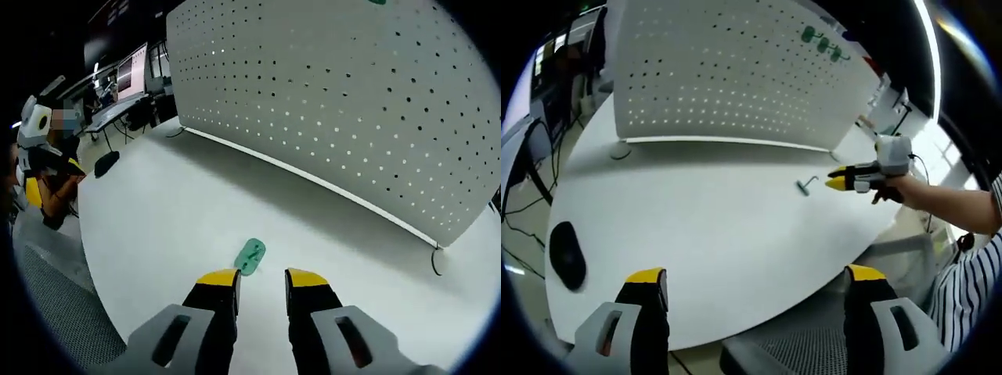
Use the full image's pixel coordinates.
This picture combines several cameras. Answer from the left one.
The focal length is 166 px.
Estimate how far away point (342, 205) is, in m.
0.234
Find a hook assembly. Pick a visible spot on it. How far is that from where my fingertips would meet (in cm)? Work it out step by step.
Where the fingertips would meet: pixel (274, 259), depth ≈ 12.8 cm
Hook assembly: pixel (251, 255), depth ≈ 17.4 cm
Forward = object depth - fingertip depth = 17.4 - 12.8 = 4.6 cm
Right of the fingertips ≈ -2.2 cm
Down from the fingertips ≈ 1.5 cm
Total distance = √(forward² + right² + down²) = √(4.6² + (-2.2)² + 1.5²) = 5.3 cm
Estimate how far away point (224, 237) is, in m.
0.198
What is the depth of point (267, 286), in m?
0.157
